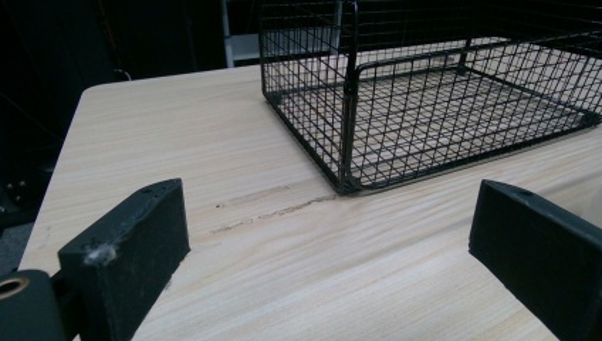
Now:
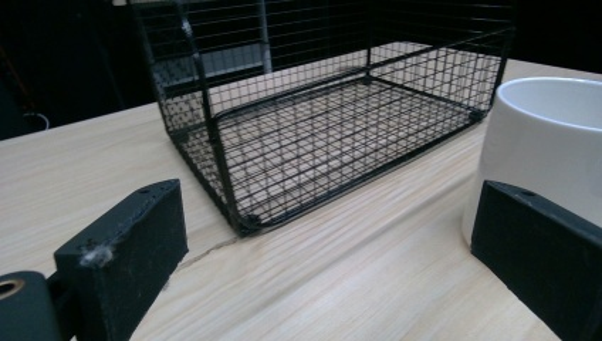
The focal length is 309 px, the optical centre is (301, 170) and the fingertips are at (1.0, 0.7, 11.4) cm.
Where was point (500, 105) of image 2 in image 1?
out of view
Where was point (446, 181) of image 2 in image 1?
[556, 178]
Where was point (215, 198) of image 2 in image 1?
[314, 156]
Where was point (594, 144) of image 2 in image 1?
out of view
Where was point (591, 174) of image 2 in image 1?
out of view
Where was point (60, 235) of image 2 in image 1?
[157, 169]
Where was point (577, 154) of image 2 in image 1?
out of view
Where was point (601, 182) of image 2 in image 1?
out of view
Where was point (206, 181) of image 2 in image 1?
[305, 140]
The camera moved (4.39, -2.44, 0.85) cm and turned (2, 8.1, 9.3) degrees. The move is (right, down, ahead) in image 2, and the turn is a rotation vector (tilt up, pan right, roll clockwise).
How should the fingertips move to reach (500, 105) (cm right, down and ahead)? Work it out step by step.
Same point in image 1: out of view, so can't triangulate
Depth ≈ 15.8 cm
Right of the camera = (x − centre x) × depth ÷ focal length = (500 − 301) × 15.8 ÷ 309 = 10.2 cm
Down from the camera = (y − centre y) × depth ÷ focal length = (105 − 170) × 15.8 ÷ 309 = -3.3 cm
From the fingertips = (right, down, depth) − fingertips = (10.2, -3.3, 15.8) − (1.0, 0.7, 11.4) = (9.2, -4.0, 4.4) cm
Between the fingers? no
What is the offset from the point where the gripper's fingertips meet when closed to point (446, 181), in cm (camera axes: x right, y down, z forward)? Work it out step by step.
Same point in image 1: (556, 178)
Lens distortion: small
Without the rotation = (556, 178) rotated by (-2, -8.1, -9.3) degrees = (489, 153)
Shift in x = 489 − 446 = 43 px
Pixels from centre = 489 − 301 = 188 px
Depth = (focal length × move right − pixels from centre × move ahead) ÷ shift = (309 × 4.39 − 188 × 0.85) ÷ 43 = (1356.51 − 159.8) ÷ 43 = 1196.71 ÷ 43 = 27.8 cm
Right of the camera = (x − centre x) × depth ÷ focal length = (446 − 301) × 27.8 ÷ 309 = 13.0 cm
Down from the camera = (y − centre y) × depth ÷ focal length = (181 − 170) × 27.8 ÷ 309 = 1.0 cm
From the fingertips = (right, down, depth) − fingertips = (13.0, 1.0, 27.8) − (1.0, 0.7, 11.4) = (12.0, 0.3, 16.4) cm
Between the fingers? no
